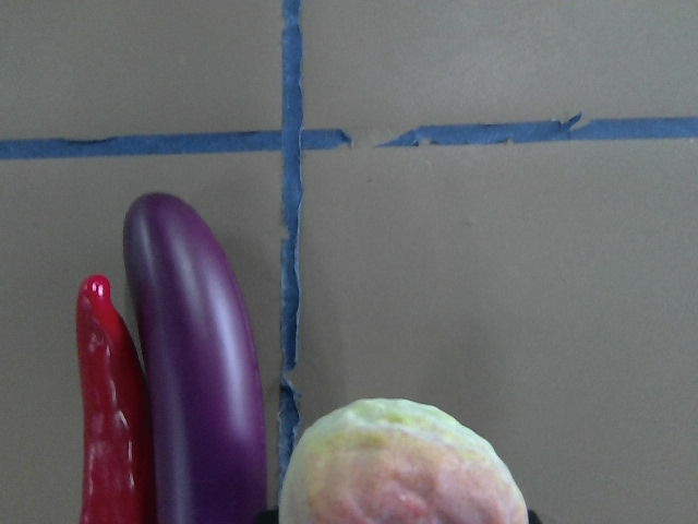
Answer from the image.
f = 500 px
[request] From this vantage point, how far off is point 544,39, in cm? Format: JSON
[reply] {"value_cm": 24.3}
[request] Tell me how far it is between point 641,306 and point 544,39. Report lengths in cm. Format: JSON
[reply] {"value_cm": 13.3}
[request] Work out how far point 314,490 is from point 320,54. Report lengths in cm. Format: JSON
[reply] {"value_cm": 19.6}
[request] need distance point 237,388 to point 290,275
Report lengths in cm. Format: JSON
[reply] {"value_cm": 6.0}
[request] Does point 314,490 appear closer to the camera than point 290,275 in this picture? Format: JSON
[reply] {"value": true}
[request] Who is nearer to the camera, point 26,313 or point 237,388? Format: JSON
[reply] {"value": "point 237,388"}
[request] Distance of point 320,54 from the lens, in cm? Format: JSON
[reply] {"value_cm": 24.5}
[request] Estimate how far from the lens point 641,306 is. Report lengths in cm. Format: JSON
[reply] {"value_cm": 22.0}
